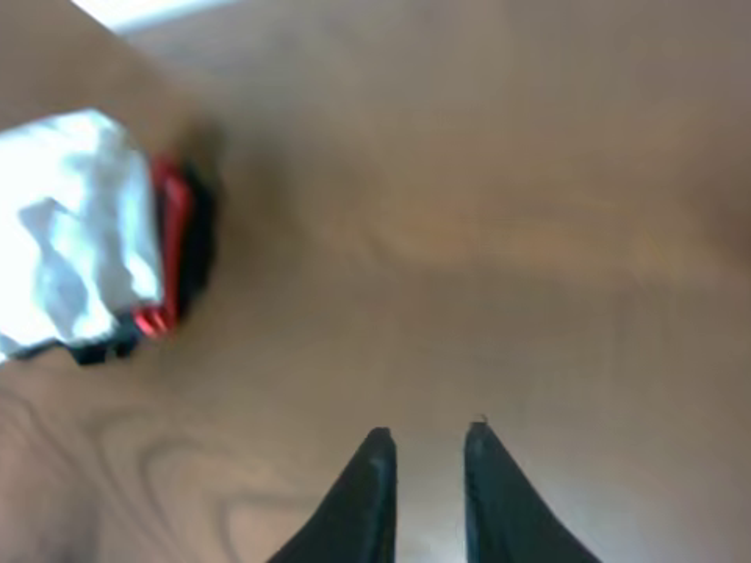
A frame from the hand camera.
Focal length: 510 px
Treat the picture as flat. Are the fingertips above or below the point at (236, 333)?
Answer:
below
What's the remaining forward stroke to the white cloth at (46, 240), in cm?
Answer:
about 31.4cm
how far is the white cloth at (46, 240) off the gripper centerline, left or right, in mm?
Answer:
313mm to the left
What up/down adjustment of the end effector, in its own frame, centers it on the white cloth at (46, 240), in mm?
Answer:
70mm down
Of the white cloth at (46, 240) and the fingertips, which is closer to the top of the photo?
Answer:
the white cloth at (46, 240)
